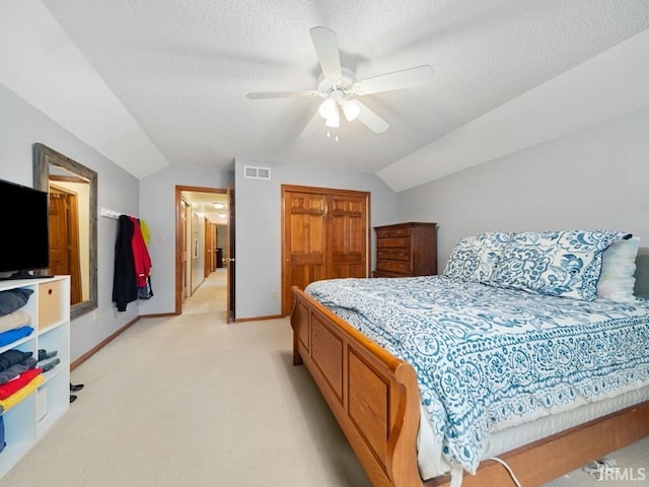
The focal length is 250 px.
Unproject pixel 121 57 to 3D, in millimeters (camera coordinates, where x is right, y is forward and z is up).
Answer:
(-1369, 1706, 1253)

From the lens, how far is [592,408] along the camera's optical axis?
47.6 inches

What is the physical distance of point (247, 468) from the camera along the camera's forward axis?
1308 mm

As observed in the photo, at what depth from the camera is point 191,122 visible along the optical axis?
2.63m

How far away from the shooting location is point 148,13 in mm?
1385

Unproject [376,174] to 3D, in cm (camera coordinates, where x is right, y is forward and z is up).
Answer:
(93, 450, 123)

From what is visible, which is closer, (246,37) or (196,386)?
(246,37)

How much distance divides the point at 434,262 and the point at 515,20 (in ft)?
9.17

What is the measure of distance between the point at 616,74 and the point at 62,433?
4304 mm

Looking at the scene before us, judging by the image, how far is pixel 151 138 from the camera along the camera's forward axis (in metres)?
3.01

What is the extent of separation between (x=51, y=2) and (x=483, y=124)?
130 inches

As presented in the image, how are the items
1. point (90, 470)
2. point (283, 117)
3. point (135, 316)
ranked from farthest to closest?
point (135, 316)
point (283, 117)
point (90, 470)

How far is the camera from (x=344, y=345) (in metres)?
1.35

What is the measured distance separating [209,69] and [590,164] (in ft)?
10.5

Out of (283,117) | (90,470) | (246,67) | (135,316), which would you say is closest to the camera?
(90,470)

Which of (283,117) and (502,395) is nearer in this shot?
(502,395)

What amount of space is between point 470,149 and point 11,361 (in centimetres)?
418

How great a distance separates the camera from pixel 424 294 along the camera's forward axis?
1790 millimetres

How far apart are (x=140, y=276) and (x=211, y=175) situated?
6.22 feet

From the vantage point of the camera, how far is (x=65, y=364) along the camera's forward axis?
5.78ft

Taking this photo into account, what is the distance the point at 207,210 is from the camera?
8.09 meters

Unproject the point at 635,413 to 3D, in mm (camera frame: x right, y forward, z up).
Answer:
(1642, 1339, -897)

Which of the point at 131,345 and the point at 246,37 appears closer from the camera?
the point at 246,37
